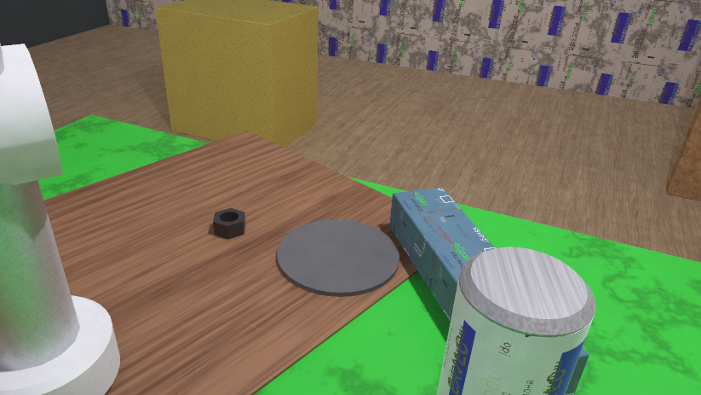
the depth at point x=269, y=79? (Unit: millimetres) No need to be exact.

2162

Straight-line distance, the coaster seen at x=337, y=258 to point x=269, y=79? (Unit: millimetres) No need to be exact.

1831

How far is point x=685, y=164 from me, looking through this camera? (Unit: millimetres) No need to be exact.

2105

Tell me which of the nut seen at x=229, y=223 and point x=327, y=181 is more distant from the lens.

point x=327, y=181

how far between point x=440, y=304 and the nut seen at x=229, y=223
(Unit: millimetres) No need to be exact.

187

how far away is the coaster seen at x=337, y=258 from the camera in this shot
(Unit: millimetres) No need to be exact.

435

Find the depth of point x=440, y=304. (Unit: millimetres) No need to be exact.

394

